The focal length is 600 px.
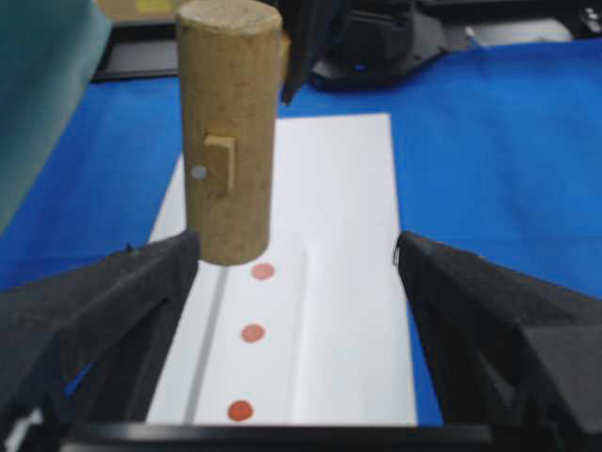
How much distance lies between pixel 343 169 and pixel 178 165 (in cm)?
17.2

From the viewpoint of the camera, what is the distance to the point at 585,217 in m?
0.504

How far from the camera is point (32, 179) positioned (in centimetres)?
61.0

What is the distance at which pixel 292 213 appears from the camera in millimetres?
539

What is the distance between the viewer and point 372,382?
39.7 centimetres

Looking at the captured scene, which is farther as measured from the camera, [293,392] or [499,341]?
[293,392]

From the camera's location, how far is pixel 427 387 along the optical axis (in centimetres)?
39.3

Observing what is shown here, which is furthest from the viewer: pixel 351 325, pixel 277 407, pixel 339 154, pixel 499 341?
pixel 339 154

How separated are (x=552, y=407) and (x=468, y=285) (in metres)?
0.030

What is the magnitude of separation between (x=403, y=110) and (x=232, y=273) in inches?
11.81

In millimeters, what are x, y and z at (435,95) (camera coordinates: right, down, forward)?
(161, -142, 671)

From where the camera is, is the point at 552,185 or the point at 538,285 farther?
the point at 552,185

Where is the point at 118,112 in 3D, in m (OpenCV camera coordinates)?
(-0.205, -0.130, 0.710)

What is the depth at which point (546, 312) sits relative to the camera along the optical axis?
0.099 m

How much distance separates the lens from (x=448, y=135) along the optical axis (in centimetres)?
61.2

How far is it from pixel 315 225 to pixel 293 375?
15.7cm

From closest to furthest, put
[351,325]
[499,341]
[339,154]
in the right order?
1. [499,341]
2. [351,325]
3. [339,154]

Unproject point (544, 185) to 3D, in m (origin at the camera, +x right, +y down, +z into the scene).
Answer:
(0.228, -0.033, 0.539)

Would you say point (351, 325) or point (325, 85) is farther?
point (325, 85)

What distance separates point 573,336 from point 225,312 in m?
0.358

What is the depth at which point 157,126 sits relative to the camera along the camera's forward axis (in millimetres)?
677

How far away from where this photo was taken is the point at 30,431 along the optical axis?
0.086 m

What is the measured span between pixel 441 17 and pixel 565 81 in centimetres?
21.7
